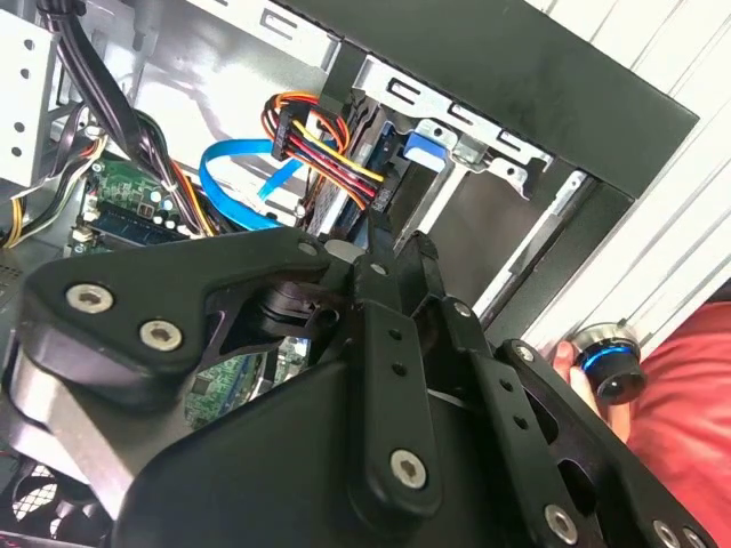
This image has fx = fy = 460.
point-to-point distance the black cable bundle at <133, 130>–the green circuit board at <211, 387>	28.4 centimeters
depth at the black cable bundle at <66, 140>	24.5 centimeters
